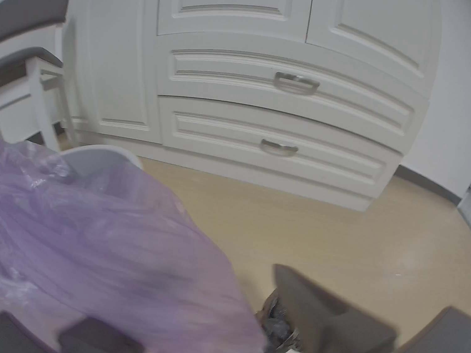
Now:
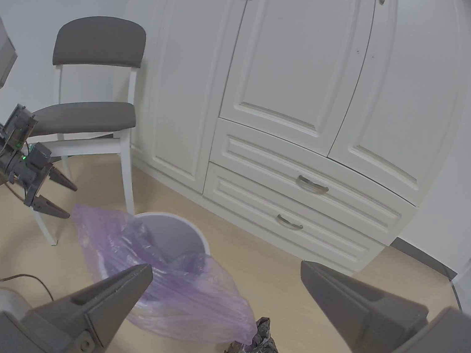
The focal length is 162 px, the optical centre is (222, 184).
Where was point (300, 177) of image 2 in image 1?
[277, 75]
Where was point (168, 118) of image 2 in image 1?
[104, 65]
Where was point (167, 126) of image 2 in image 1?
[105, 75]
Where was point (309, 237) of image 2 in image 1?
[309, 162]
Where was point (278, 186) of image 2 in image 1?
[252, 98]
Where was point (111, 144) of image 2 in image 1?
[22, 84]
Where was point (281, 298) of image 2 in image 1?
[293, 249]
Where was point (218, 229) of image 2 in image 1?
[190, 182]
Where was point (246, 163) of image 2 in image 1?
[203, 79]
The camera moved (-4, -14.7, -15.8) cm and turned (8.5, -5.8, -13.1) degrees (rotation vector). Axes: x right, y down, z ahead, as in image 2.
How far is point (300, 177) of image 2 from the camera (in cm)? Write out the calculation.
Match in image 1: (277, 75)
Lens distortion: too large to triangulate
Estimated depth ≈ 50.5 cm
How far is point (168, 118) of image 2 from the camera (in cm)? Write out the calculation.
Match in image 1: (104, 65)
Lens distortion: too large to triangulate
Estimated depth ≈ 68.7 cm
